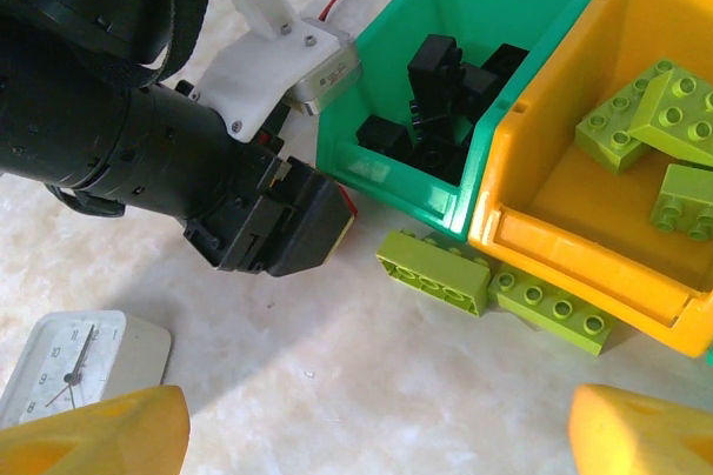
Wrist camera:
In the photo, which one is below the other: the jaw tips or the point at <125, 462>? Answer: the point at <125, 462>
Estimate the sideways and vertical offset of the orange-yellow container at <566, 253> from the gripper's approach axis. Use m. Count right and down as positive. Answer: (0.092, 0.034)
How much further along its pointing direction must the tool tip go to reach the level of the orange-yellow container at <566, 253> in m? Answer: 0.129
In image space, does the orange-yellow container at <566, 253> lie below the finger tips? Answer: no
